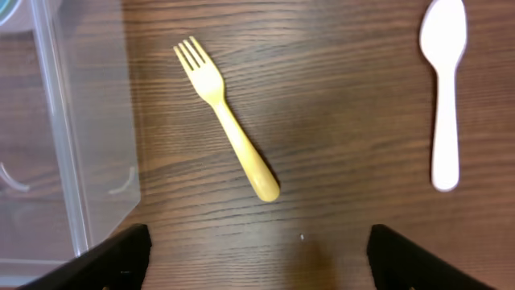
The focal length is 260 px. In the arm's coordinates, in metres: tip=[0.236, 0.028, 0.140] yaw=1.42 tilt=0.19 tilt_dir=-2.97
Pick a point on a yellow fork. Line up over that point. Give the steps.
Yellow fork: at (201, 69)
Going straight down, the gripper lands at: (265, 141)
Error right in the image ≈ -0.056 m
Error up in the image ≈ 0.063 m
Image right, in the arm's axes = (cos(yaw), sin(yaw)) = (cos(1.42), sin(1.42)) = (0.150, 0.989)
Image up, in the arm's axes = (-sin(yaw), cos(yaw)) = (-0.989, 0.150)
Move = error right · image right + error up · image up = -0.056 · (0.150, 0.989) + 0.063 · (-0.989, 0.150) = (-0.071, -0.046) m
Target = tip + move = (0.236, 0.028) + (-0.071, -0.046) = (0.165, -0.018) m
Length of the move = √((-0.071)² + (-0.046)²) = 0.085 m
Lined up before moving (within 0.02 m)? 0.085 ≥ 0.02, so no
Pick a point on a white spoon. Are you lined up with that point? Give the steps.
White spoon: at (444, 24)
Going straight down, the gripper lands at: (265, 141)
Error right in the image ≈ 0.134 m
Error up in the image ≈ 0.097 m
Image right, in the arm's axes = (cos(yaw), sin(yaw)) = (cos(1.42), sin(1.42)) = (0.150, 0.989)
Image up, in the arm's axes = (-sin(yaw), cos(yaw)) = (-0.989, 0.150)
Move = error right · image right + error up · image up = 0.134 · (0.150, 0.989) + 0.097 · (-0.989, 0.150) = (-0.076, 0.147) m
Target = tip + move = (0.236, 0.028) + (-0.076, 0.147) = (0.160, 0.175) m
Length of the move = √((-0.076)² + 0.147²) = 0.165 m
Lined up (within 0.02 m)? 0.165 ≥ 0.02, so no
